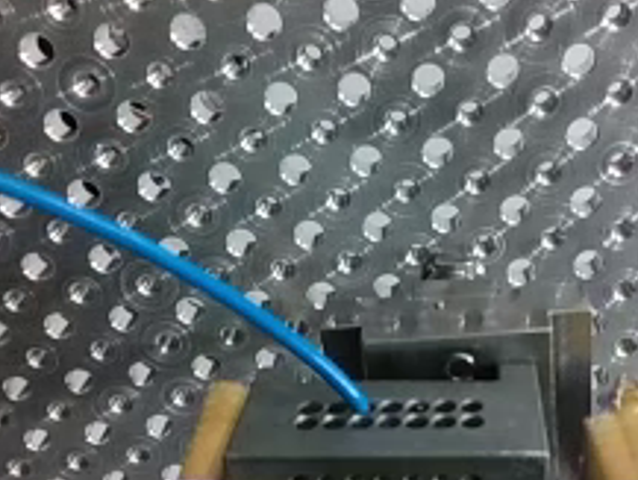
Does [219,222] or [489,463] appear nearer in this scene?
[489,463]

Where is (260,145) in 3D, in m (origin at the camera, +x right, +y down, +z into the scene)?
(-0.017, -0.027, 0.264)

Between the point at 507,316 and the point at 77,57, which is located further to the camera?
the point at 77,57

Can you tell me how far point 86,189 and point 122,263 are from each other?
0.03 meters

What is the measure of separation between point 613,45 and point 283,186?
0.10 metres

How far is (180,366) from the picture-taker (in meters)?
0.30

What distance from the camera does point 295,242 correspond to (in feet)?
0.90

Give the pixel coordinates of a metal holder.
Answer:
(568, 351)

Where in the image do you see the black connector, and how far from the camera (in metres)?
(392, 440), 0.123 metres

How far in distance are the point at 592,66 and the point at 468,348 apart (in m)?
0.14

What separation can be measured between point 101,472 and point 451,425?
222mm

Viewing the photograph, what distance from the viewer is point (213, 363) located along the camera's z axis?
30.0 centimetres

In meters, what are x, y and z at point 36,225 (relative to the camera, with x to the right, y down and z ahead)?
(-0.084, -0.004, 0.281)

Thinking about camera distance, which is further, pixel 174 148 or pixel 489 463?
pixel 174 148

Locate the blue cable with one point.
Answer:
(98, 231)

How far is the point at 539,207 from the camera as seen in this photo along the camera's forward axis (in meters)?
0.26

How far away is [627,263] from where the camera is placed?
0.882ft

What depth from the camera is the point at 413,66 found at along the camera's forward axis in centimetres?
25.0

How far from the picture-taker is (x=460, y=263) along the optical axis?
27.2 cm

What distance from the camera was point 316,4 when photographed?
0.807 feet
